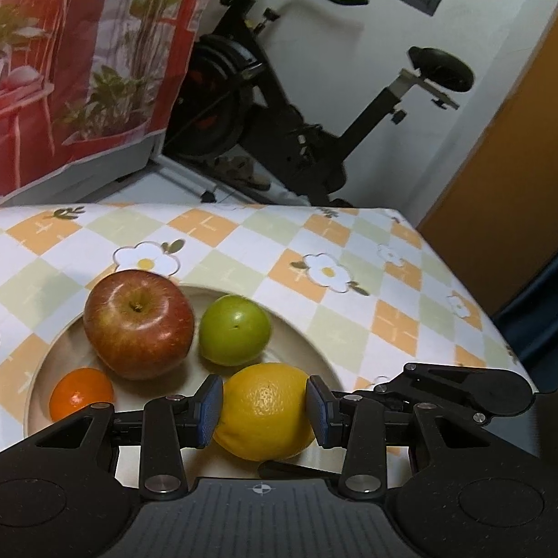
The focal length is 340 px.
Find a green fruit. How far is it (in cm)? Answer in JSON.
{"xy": [235, 329], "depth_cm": 20.8}
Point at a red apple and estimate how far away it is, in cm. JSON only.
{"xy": [136, 318], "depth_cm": 17.0}
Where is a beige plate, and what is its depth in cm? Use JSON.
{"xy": [70, 352], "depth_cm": 18.2}
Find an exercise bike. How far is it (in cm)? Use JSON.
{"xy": [215, 115], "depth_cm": 107.6}
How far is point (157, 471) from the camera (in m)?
0.066
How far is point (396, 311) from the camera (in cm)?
34.6
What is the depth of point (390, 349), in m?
0.306
